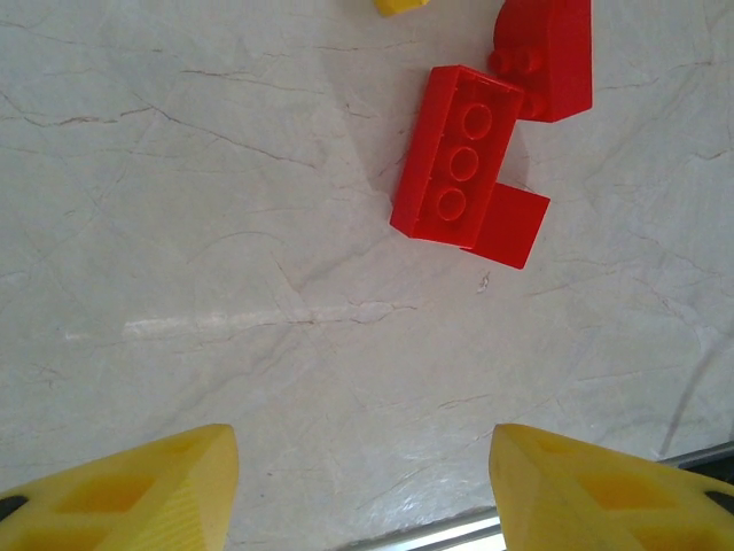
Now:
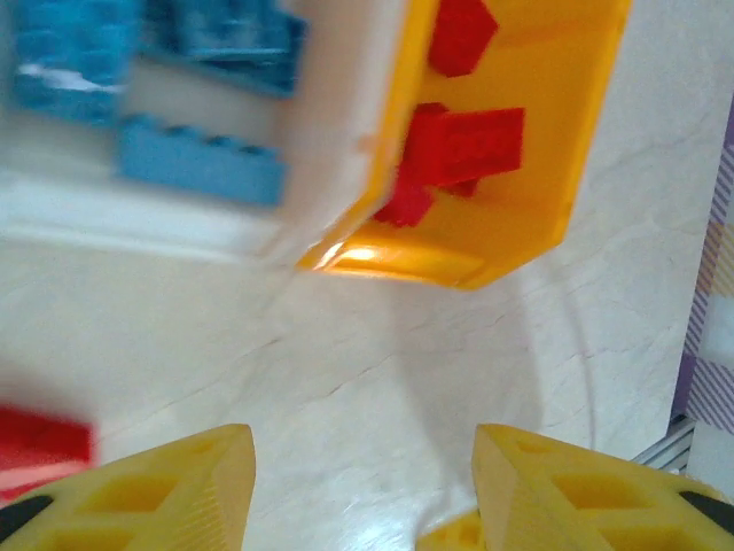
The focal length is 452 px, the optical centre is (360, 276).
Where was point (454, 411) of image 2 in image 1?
out of view
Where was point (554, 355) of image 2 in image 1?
out of view
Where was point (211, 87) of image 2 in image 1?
out of view
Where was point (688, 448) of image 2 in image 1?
out of view
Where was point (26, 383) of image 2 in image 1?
out of view
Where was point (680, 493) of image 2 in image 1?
on the gripper
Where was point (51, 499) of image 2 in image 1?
on the gripper
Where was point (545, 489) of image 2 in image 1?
on the gripper
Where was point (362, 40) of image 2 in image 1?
out of view
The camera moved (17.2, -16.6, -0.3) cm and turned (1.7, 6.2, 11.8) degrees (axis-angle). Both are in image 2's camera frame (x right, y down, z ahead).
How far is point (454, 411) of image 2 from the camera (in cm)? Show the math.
Match in image 1: out of view, so can't triangulate
Depth by eye ≈ 33.8 cm
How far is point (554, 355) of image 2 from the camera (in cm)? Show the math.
Match in image 1: out of view, so can't triangulate
Depth by eye ≈ 38.6 cm
